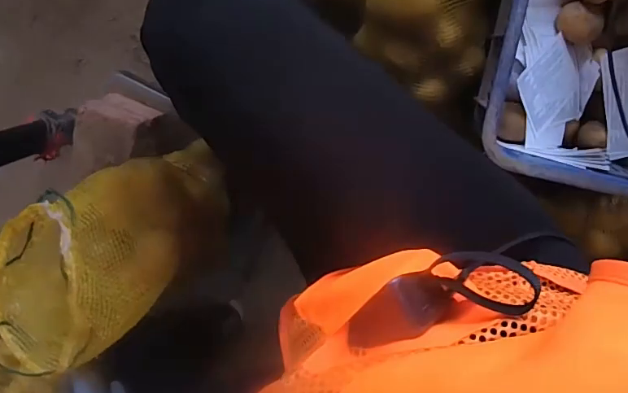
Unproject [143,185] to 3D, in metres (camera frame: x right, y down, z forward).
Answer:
(-0.197, -0.009, 0.553)

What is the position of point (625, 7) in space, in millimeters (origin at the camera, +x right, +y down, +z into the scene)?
(397, -240, 520)

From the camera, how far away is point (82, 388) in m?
0.461

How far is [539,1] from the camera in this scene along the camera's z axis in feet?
1.739

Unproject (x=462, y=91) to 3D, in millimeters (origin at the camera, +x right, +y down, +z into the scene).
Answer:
(187, -131, 603)

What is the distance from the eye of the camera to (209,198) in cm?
64.4

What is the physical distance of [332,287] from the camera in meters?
0.400

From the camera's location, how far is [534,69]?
528 mm

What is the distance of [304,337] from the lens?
1.392ft

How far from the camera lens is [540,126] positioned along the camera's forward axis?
54.2 centimetres

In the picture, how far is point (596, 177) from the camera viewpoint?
49.4 centimetres

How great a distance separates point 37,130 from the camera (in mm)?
749
